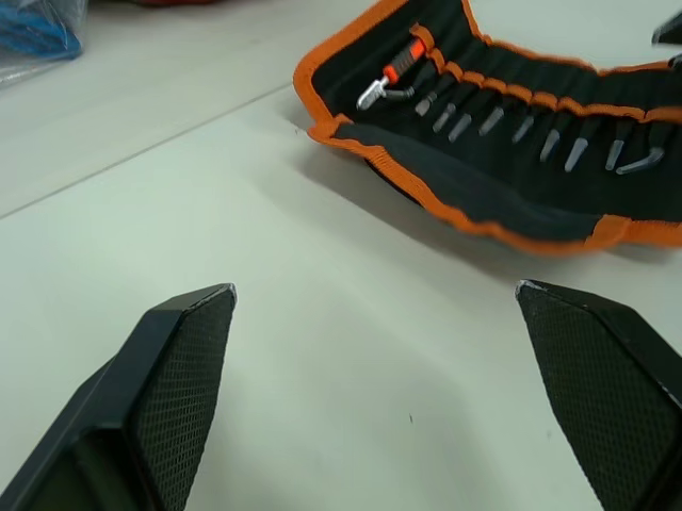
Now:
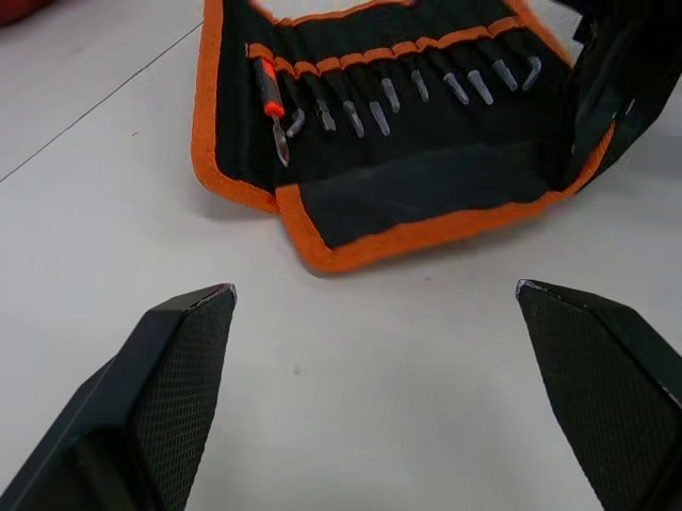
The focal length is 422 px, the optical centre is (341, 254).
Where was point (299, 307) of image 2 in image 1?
[428, 348]
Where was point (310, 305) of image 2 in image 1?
[439, 349]
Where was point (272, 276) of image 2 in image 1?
[405, 307]
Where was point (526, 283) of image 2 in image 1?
on the gripper
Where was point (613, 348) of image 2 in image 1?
on the gripper
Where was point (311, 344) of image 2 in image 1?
[434, 391]
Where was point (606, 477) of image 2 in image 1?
on the gripper
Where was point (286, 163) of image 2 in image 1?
moved
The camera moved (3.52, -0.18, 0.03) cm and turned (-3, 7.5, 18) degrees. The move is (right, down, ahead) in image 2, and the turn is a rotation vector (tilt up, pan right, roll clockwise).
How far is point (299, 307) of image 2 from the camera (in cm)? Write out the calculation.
Match in image 1: (428, 348)
Lens distortion: small
Corrected for the turn = (428, 348) rotated by (3, -7.5, -18) degrees = (392, 302)
Parallax in x = 392 - 299 = 93 px
Pixels from centre = 392 - 341 = 51 px
Depth = (focal length · move right - pixels from centre · move ahead) / parallax = (422 · 3.52 - 51 · 0.03) / 93 = (1485.44 - 1.53) / 93 = 1483.91 / 93 = 16.0 cm
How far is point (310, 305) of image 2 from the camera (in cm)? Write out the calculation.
Match in image 1: (439, 349)
Lens distortion: small
Corrected for the turn = (439, 349) rotated by (3, -7.5, -18) degrees = (403, 299)
Parallax in x = 403 - 310 = 93 px
Pixels from centre = 403 - 341 = 62 px
Depth = (focal length · move right - pixels from centre · move ahead) / parallax = (422 · 3.52 - 62 · 0.03) / 93 = (1485.44 - 1.86) / 93 = 1483.58 / 93 = 16.0 cm
